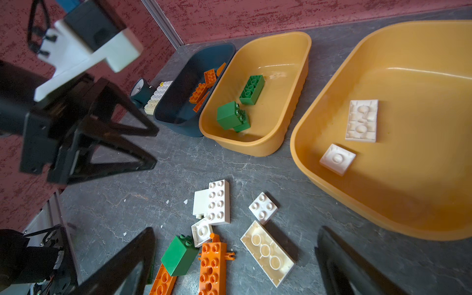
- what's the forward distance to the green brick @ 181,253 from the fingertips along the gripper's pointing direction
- 8.8 cm.
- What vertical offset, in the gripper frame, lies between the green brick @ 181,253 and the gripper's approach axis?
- Down by 15.4 cm.
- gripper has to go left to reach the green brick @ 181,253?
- Yes.
